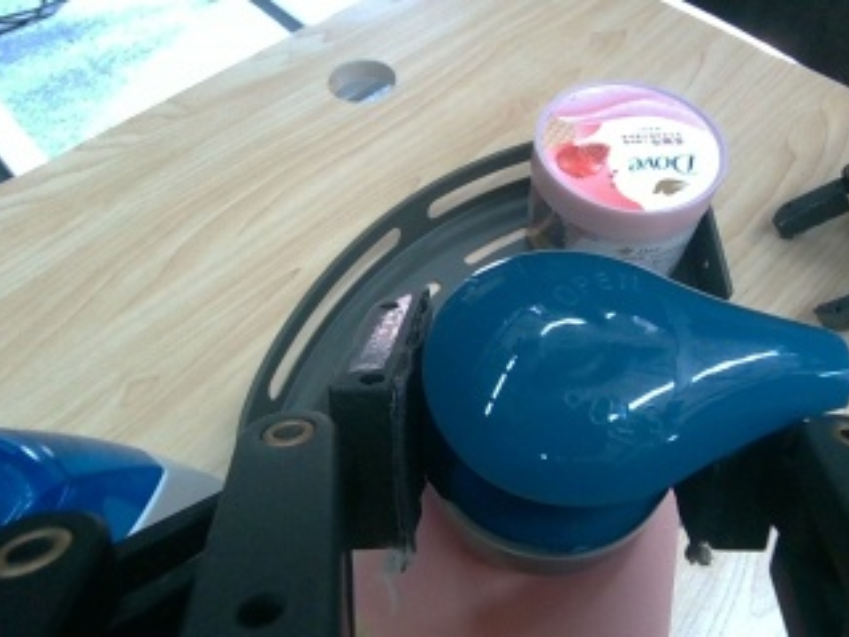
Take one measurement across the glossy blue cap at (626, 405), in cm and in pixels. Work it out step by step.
True span ≈ 3.4 cm
Edge pixels: (594, 505), (668, 280)
Span in pixels = sqrt((668 - 594)^2 + (505 - 280)^2) = 237 px
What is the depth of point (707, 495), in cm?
8.4
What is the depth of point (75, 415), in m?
0.281
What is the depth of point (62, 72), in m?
1.375
